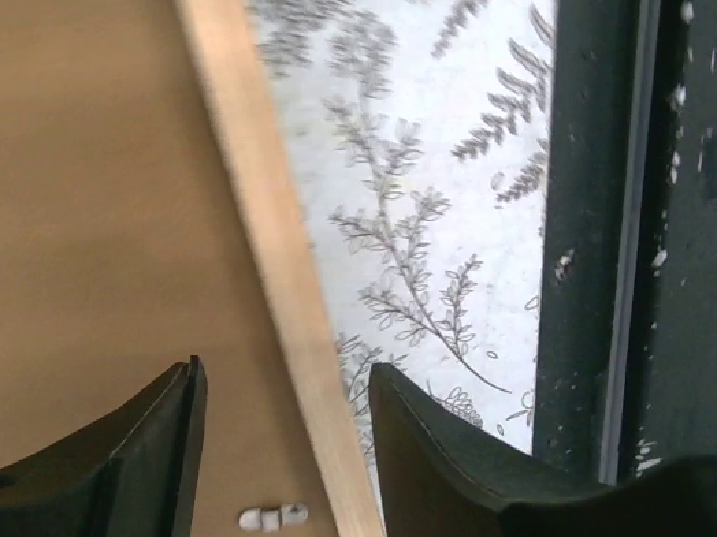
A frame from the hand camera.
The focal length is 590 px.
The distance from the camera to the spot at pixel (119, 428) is 3.6 inches.
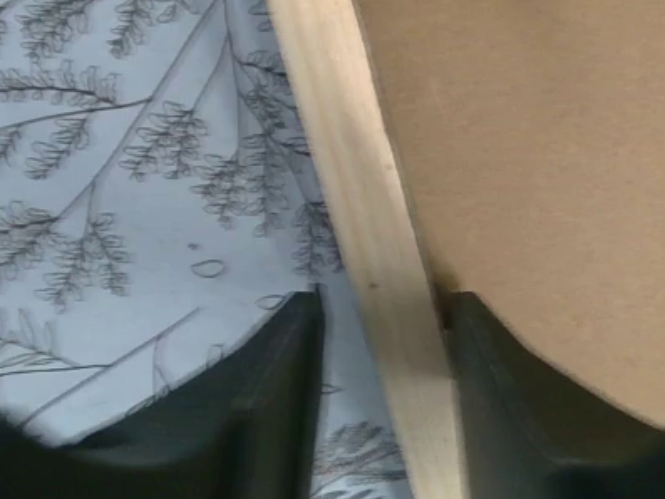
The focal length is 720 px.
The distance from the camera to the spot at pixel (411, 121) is 5.7 inches.
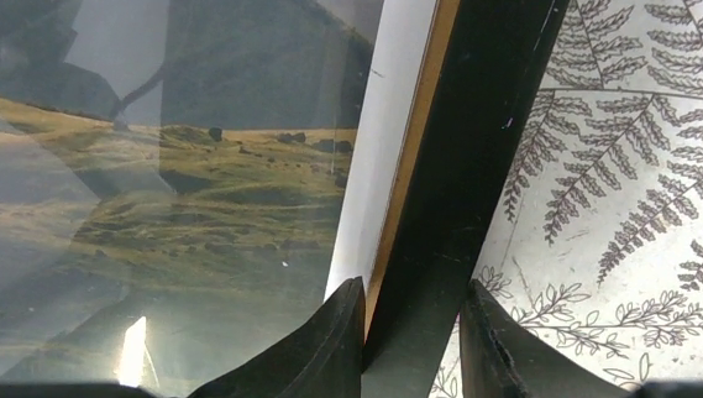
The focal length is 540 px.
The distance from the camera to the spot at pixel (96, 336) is 7.8 inches.
